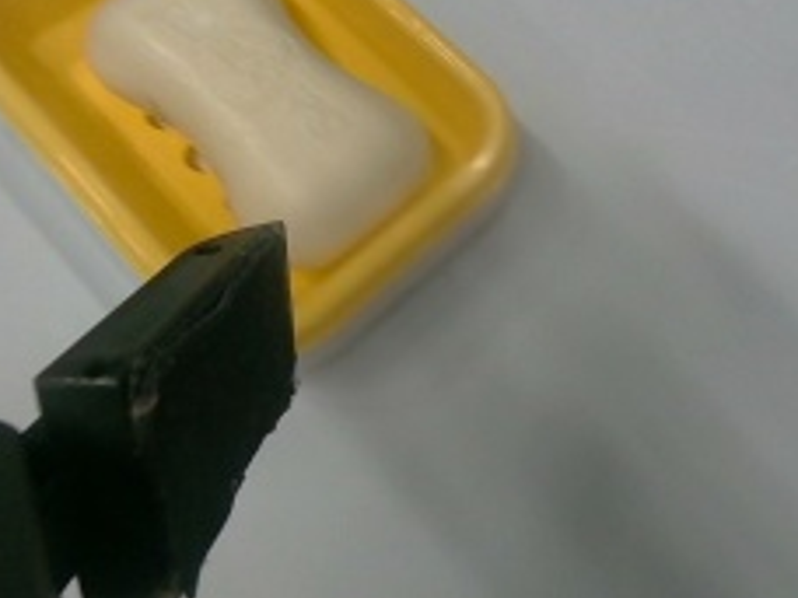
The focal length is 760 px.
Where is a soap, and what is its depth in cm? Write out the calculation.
Position in the image: (313, 145)
Endpoints: (199, 157), (313, 43)
Apparent span = sqrt((313 - 199)^2 + (157 - 43)^2) = 161 px
Real span ≈ 3.9 cm
Depth = focal length * real span / apparent span = 760 * 3.9 / 161 = 18.4 cm
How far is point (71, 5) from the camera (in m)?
0.21
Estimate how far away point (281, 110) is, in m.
0.18
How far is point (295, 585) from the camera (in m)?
0.18
